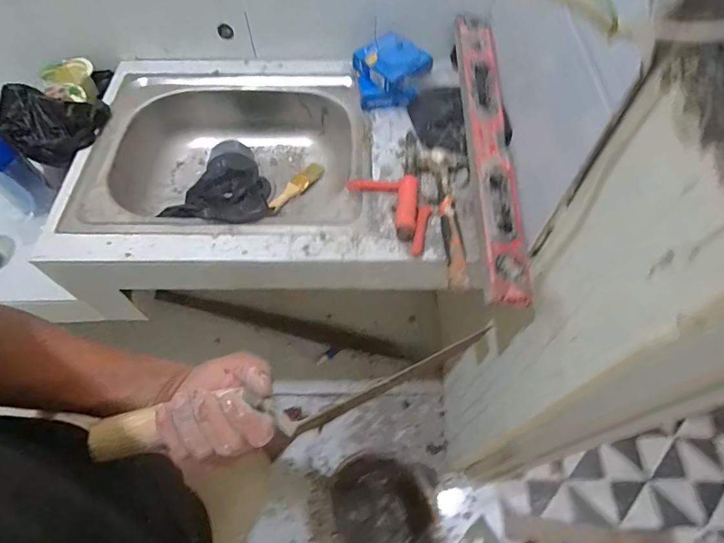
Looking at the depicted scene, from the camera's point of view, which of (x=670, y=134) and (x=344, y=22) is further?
(x=344, y=22)

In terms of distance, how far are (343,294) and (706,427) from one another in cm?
120.9

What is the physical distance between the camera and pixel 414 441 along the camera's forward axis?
51.77 inches

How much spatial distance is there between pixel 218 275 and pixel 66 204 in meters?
0.29

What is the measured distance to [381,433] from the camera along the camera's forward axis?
52.44 inches

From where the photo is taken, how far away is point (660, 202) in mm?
381

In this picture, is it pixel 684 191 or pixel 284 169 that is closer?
pixel 684 191

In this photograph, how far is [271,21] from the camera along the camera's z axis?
0.89m

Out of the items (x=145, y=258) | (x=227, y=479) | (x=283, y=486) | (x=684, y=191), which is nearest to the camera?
(x=684, y=191)

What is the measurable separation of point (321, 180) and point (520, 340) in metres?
0.49

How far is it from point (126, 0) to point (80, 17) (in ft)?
0.32

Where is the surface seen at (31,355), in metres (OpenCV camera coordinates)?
(-0.272, 0.069, 0.351)

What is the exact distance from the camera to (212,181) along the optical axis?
741 millimetres

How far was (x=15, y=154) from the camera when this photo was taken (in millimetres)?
774

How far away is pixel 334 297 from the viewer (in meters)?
1.49

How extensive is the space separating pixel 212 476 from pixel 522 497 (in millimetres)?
948

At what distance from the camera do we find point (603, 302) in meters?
0.47

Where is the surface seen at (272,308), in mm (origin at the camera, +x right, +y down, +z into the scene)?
(-310, 126, 1478)

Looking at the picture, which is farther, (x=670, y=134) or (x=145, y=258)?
(x=145, y=258)

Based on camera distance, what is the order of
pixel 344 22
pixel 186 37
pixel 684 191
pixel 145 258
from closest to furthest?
pixel 684 191
pixel 145 258
pixel 186 37
pixel 344 22

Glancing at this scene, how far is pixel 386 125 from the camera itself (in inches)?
31.15

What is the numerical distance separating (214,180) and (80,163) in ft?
0.81

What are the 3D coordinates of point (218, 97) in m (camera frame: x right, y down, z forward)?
(-0.295, -0.359, 0.881)
